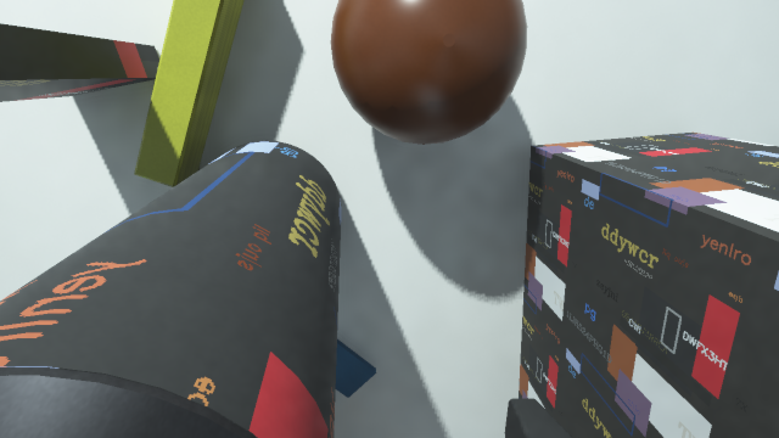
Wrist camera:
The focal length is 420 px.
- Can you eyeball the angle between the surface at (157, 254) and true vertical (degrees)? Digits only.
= 0
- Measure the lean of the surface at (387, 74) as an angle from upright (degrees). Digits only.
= 53
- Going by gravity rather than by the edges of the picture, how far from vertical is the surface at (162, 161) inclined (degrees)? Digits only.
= 90
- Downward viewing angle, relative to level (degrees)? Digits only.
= 70
